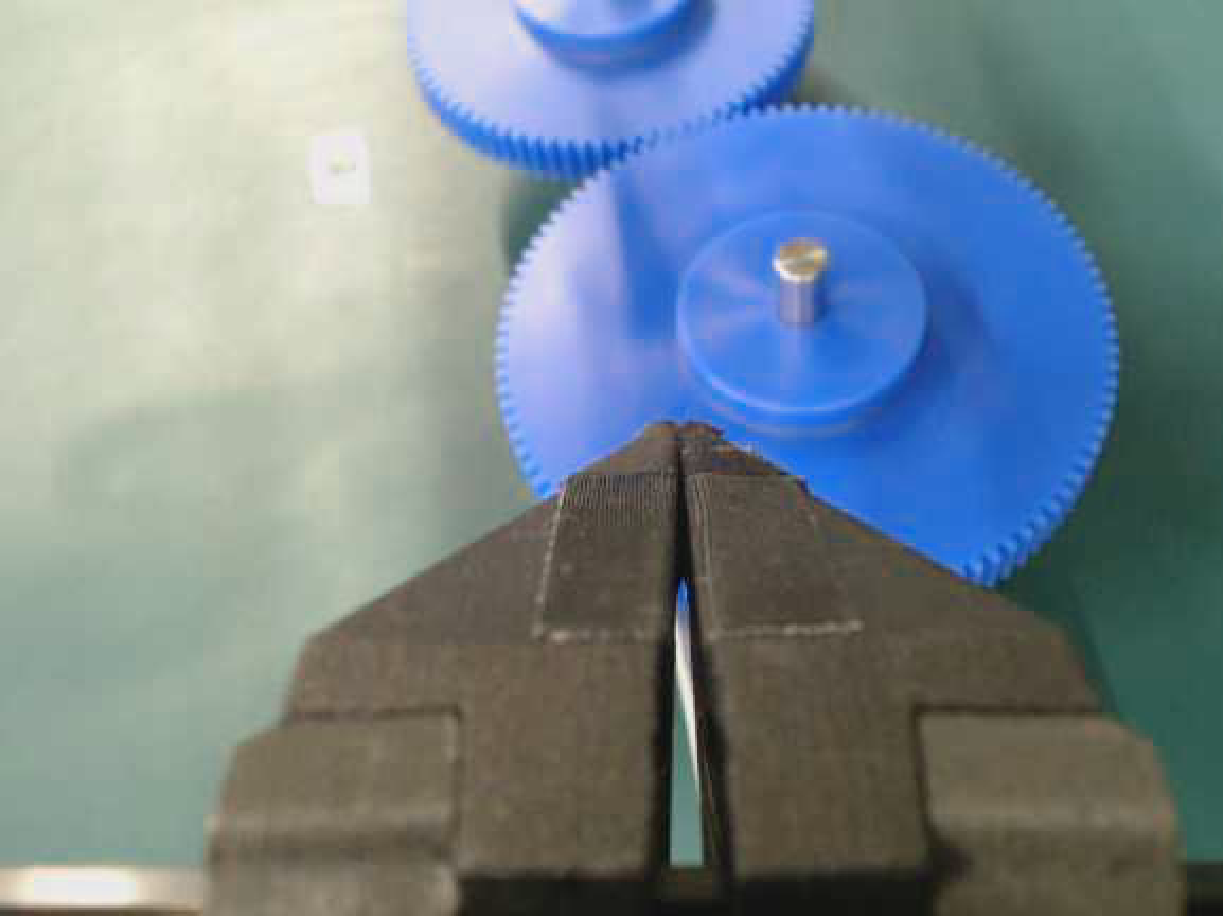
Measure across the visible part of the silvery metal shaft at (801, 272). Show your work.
Physical size ≈ 2.0 cm
Edges: (801, 238), (801, 325)
Size in the image = 325 − 238 = 87 px
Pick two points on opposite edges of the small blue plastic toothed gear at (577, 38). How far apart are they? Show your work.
Physical size ≈ 11.3 cm
Edges: (408, 38), (810, 38)
Size in the image = 810 − 408 = 402 px
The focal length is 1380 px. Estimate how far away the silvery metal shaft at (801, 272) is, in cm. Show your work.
Depth = focal length × physical size ÷ size in the image = 1380 × 2.0 ÷ 87 = 31.7 cm
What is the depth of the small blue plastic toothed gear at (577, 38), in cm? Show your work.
Depth = focal length × physical size ÷ size in the image = 1380 × 11.3 ÷ 402 = 38.8 cm
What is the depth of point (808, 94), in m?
0.431
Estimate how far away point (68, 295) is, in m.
0.411
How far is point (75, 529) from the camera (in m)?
0.369
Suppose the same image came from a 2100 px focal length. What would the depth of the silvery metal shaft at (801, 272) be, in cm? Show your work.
Depth = focal length × physical size ÷ size in the image = 2100 × 2.0 ÷ 87 = 48.3 cm
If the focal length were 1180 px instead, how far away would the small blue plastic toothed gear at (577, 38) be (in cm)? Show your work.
Depth = focal length × physical size ÷ size in the image = 1180 × 11.3 ÷ 402 = 33.2 cm
